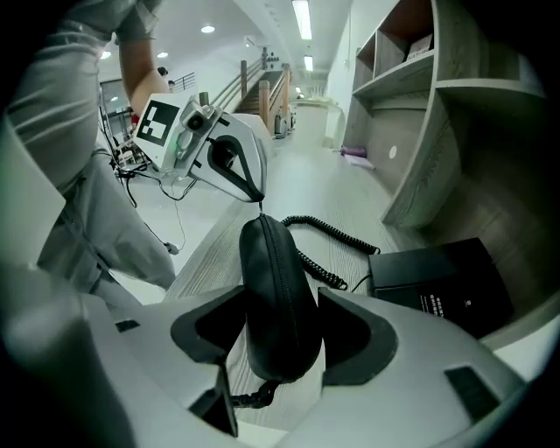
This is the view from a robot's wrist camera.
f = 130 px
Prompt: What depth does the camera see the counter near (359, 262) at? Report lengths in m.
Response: 0.177

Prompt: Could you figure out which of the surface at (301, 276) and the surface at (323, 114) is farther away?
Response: surface at (323, 114)

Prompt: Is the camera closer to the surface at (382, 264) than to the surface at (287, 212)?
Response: yes

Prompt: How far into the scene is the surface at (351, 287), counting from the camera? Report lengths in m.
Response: 0.148

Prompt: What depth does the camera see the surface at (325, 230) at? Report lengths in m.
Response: 0.217

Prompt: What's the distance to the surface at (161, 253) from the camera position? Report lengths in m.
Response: 0.420

